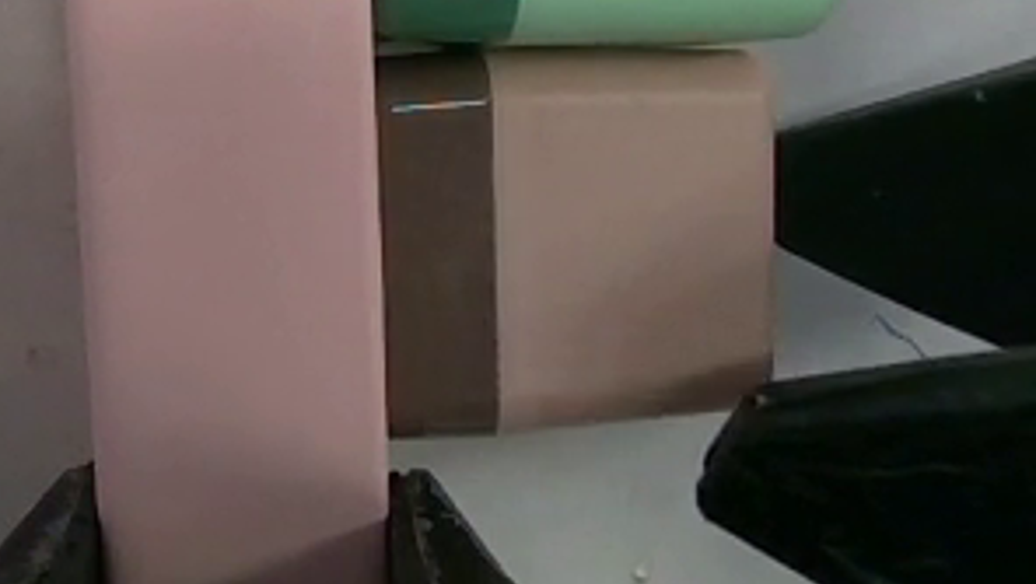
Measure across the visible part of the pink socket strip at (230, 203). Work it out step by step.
Actual size ≈ 2.6 cm
Endpoints: (79, 211), (377, 197)
Apparent size = sqrt((377 - 79)^2 + (211 - 197)^2) = 298 px
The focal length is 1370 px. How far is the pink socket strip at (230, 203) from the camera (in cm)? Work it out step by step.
Distance from the camera = focal length * actual size / apparent size = 1370 * 2.6 / 298 = 12.0 cm
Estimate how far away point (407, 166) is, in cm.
13.5
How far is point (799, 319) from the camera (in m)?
0.231
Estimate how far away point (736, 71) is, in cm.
14.2
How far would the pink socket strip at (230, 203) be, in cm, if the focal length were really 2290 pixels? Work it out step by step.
Distance from the camera = focal length * actual size / apparent size = 2290 * 2.6 / 298 = 20.0 cm
